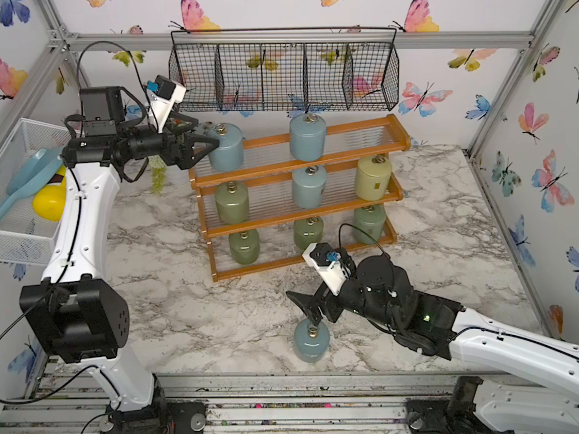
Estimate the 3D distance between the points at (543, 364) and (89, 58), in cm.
114.4
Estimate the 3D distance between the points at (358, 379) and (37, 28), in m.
1.098
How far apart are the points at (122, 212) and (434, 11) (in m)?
0.986
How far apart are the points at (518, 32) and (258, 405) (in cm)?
107.9
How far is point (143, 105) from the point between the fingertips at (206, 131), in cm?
13.7
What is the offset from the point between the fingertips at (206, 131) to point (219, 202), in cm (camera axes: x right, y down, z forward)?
1.3, 14.4, 9.3
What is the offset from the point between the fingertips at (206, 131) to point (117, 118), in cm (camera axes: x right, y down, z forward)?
-12.6, -0.4, -12.0
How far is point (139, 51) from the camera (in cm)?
99.9
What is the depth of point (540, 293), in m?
0.978
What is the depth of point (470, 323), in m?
0.533
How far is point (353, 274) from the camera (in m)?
0.698
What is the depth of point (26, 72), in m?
0.860
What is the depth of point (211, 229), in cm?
85.8
